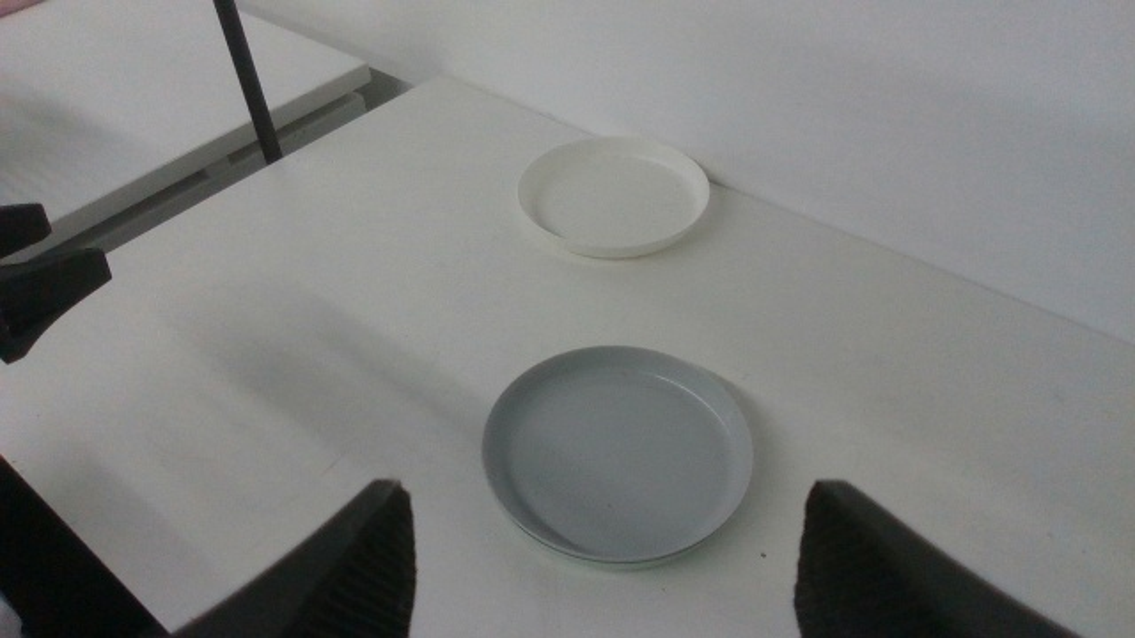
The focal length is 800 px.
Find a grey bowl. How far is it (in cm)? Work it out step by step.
Position in the image: (618, 452)
Endpoints: (483, 455), (752, 455)
Apparent span = 752 - 483 = 269 px
True span ≈ 18.3 cm
Depth = focal length · true span / apparent span = 800 · 18.3 / 269 = 54.4 cm
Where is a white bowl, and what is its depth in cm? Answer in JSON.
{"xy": [612, 197], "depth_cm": 76.7}
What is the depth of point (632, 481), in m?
0.541
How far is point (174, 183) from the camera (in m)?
0.877
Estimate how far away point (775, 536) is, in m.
0.509
